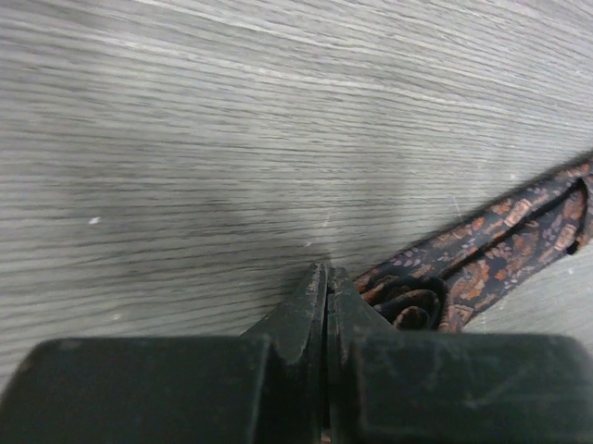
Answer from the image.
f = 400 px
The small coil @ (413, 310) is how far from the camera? 17.0 centimeters
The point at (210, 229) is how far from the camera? 12.4 centimeters
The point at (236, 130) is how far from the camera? 11.7 centimeters
